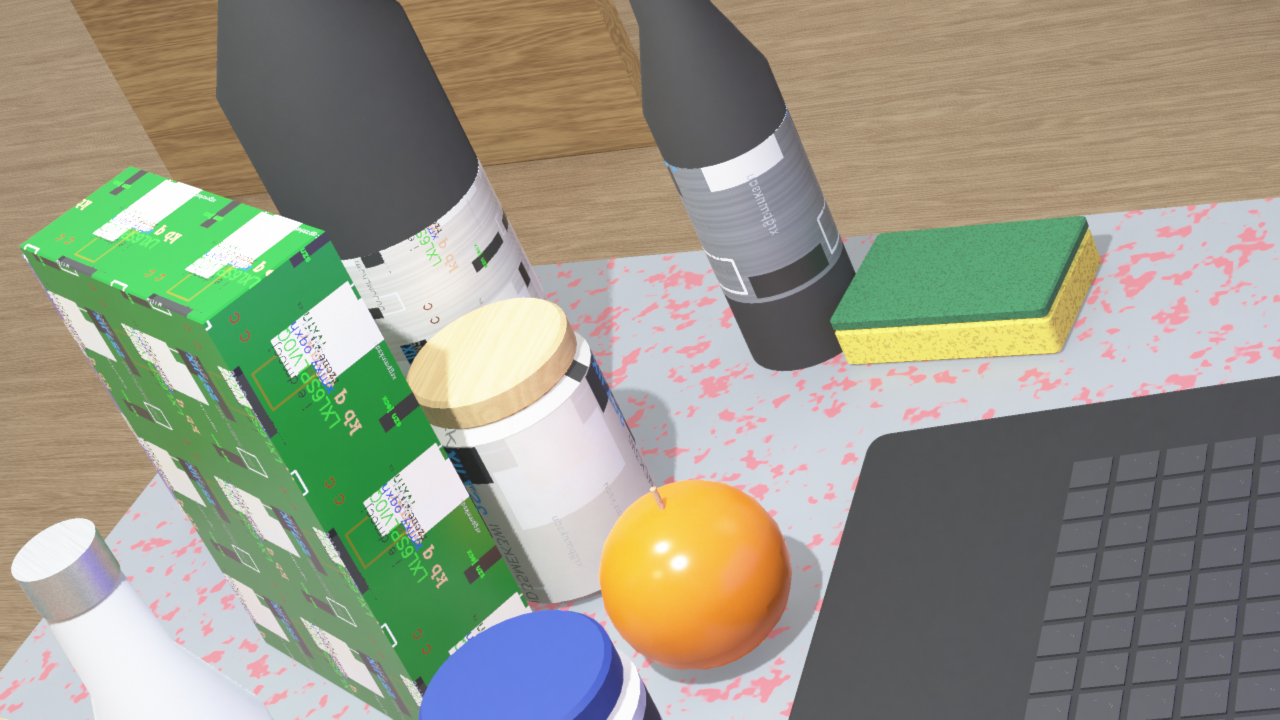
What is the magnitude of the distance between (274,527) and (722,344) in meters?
0.278

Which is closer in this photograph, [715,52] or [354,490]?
[354,490]

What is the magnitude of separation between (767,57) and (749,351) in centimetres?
192.5

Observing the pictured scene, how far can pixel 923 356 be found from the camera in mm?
1117

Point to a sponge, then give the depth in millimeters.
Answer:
(967, 292), 1103 millimeters

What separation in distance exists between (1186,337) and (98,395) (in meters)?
2.165

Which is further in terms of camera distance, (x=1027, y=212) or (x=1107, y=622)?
(x=1027, y=212)

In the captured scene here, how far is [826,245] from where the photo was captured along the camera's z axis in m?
1.133

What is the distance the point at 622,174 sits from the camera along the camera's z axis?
9.742 feet

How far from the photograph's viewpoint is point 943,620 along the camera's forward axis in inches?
37.59

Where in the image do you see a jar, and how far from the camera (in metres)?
(532, 441), 1.025 metres

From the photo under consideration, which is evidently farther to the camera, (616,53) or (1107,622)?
(616,53)

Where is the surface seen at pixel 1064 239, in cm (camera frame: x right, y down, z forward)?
(18.8, -5.3, 110.7)

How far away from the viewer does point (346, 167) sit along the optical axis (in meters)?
1.041

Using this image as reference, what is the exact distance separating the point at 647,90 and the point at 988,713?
1.099ft

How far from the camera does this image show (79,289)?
100.0 cm

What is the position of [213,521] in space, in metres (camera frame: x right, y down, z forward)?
(-0.183, 0.069, 1.074)

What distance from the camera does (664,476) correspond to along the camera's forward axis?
1.128m

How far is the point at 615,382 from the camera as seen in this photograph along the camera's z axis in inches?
47.57
